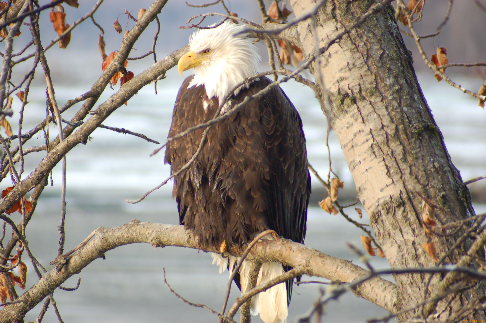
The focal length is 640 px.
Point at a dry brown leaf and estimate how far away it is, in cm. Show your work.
Location: (60, 26)
Edge pixels: (53, 8), (66, 47)
Apparent size = sqrt((66 - 53)**2 + (47 - 8)**2) = 41 px
Real size ~ 9.5 cm
Depth = focal length * real size / apparent size = 640 * 9.5 / 41 = 148.3 cm
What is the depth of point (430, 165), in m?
1.184
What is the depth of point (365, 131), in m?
1.216
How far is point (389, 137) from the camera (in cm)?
119.9
